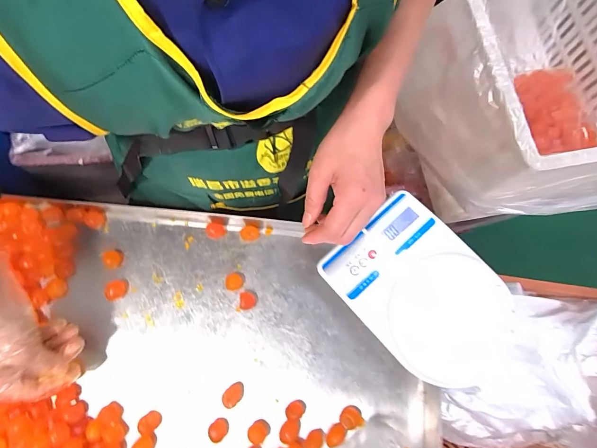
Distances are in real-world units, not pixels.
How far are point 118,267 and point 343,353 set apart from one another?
0.337 meters

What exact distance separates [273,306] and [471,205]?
318mm

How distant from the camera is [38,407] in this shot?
429 mm

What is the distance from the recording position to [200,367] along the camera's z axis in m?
0.446

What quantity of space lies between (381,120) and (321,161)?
0.231 ft

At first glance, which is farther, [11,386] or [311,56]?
[11,386]

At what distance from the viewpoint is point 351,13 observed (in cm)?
19.9

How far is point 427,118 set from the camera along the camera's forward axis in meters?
0.530

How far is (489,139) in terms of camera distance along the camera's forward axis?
0.445 meters

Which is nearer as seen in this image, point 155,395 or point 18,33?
point 18,33

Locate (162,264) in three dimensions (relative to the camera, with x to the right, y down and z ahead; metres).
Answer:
(-0.195, 0.057, 0.479)

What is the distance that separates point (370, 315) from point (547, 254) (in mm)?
1396

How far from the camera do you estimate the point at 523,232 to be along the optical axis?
1.506m

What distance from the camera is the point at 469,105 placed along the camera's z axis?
1.546 ft

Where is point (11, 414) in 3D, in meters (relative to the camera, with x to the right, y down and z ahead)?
(-0.361, 0.239, 0.421)

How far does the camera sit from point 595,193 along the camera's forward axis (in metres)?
0.403

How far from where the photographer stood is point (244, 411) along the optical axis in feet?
1.415

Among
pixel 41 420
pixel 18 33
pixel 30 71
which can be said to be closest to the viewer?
pixel 18 33

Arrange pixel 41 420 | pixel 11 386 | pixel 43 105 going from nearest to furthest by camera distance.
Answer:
1. pixel 43 105
2. pixel 11 386
3. pixel 41 420

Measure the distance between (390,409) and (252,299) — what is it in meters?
0.227

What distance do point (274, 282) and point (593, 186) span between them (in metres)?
0.429

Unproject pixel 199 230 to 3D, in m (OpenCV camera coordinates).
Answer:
(-0.145, 0.009, 0.490)

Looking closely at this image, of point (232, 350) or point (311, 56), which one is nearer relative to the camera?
point (311, 56)
